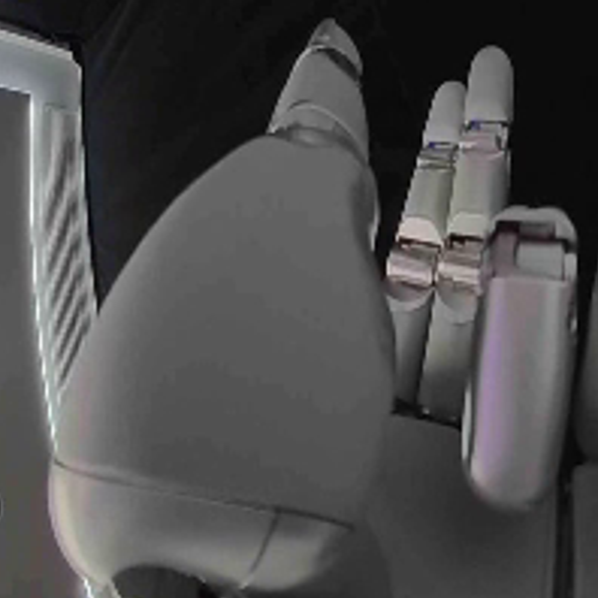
depth excess of the spot at pixel (104, 152) over the spot at pixel (255, 70) (meters) = 0.61
distance from camera to the spot at pixel (28, 73) (meters) = 1.49
true distance the spot at pixel (104, 152) to the spot at pixel (28, 73) (meters) = 0.57
camera range to the spot at pixel (16, 77) (meters) = 1.46
farther item, the spot at pixel (49, 107) vs the spot at pixel (409, 146) = spot at pixel (49, 107)
